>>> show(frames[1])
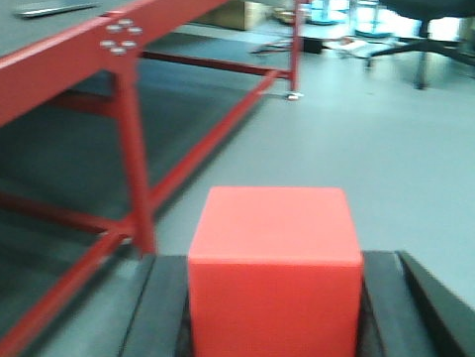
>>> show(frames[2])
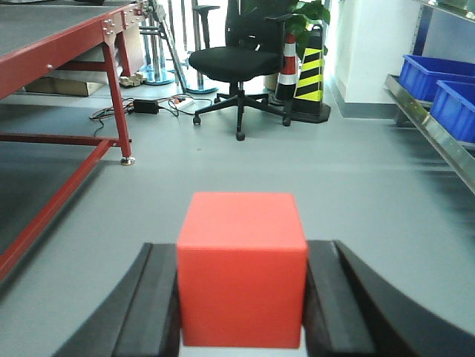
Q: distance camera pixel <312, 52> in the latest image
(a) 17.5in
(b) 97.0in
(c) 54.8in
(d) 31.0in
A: b
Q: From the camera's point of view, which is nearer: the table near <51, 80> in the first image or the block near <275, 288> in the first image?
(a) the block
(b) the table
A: a
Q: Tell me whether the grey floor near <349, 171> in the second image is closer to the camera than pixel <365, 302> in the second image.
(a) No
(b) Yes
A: a
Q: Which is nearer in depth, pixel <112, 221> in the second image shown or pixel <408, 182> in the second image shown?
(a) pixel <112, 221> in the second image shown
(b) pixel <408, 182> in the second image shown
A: a
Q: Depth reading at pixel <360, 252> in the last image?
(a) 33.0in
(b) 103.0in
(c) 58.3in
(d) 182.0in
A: c
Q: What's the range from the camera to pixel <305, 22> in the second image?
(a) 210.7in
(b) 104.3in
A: b
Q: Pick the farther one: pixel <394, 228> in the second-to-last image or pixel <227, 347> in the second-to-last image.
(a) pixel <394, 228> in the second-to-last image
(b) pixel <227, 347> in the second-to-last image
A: a
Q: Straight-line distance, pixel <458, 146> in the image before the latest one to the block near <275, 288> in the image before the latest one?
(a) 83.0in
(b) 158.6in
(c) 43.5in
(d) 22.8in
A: a
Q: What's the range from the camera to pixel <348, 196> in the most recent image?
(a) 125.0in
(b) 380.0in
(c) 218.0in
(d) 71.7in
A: d
